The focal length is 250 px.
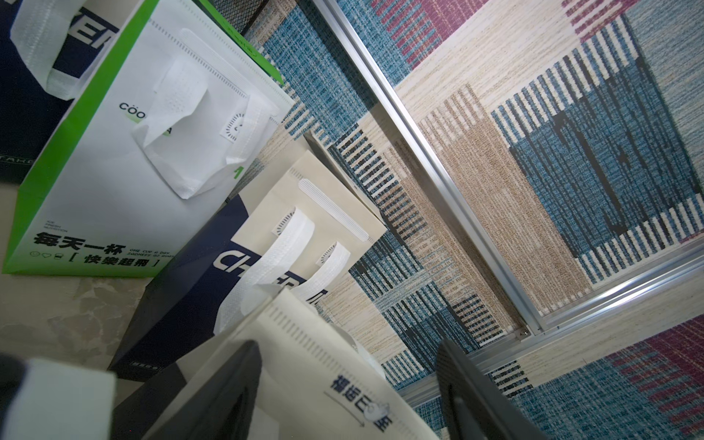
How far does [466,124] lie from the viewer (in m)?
0.46

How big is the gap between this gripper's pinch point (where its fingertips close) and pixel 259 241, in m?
0.14

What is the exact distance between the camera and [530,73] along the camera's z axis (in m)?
0.42

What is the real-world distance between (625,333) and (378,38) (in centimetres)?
66.5

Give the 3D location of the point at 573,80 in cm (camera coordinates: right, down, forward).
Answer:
(37.4, -21.2, 40.9)

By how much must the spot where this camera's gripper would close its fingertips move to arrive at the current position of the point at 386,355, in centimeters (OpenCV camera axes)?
(9.6, 27.3, 53.0)

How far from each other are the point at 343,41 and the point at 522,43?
0.969ft

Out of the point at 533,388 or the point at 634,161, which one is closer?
the point at 634,161

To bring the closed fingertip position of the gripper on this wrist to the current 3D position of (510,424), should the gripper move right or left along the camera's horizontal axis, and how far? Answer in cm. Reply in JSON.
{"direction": "right", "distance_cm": 3.8}

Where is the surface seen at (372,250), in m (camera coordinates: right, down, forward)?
(0.056, 0.070, 0.560)

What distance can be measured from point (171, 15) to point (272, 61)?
338mm

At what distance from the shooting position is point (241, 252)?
0.20 m

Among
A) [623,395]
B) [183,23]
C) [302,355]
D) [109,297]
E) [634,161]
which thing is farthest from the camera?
[634,161]

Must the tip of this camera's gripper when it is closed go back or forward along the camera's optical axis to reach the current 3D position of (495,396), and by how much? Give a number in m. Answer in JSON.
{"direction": "back", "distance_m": 0.029}

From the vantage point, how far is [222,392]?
2.78 inches

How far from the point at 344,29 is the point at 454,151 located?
28.0 centimetres

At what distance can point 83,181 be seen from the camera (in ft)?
0.66

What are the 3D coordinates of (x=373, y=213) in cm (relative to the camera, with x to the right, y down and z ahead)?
(2.5, -0.4, 24.6)

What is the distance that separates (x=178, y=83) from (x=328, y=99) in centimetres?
33.1

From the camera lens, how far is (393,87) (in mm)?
458

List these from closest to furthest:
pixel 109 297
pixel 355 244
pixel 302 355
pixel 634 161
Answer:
pixel 302 355 → pixel 355 244 → pixel 109 297 → pixel 634 161

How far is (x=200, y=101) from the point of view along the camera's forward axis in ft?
0.69

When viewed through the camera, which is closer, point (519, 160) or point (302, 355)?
point (302, 355)

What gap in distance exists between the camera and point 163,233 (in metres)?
0.27

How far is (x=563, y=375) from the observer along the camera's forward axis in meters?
0.46

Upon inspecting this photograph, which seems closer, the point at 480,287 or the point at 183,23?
the point at 183,23
